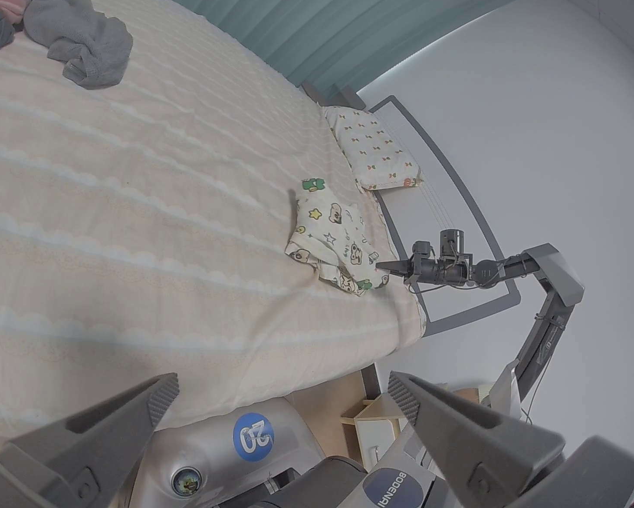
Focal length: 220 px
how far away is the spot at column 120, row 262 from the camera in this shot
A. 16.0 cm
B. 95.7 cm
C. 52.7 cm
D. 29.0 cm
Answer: A. 16.0 cm
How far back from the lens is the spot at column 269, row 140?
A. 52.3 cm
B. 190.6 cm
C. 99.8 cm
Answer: A. 52.3 cm
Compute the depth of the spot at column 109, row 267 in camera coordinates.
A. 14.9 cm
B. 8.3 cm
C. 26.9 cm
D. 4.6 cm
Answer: A. 14.9 cm
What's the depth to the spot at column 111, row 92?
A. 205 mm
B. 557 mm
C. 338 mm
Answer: A. 205 mm
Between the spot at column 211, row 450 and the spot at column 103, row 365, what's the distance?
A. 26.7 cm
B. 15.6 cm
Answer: A. 26.7 cm
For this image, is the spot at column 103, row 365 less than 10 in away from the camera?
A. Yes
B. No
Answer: A. Yes
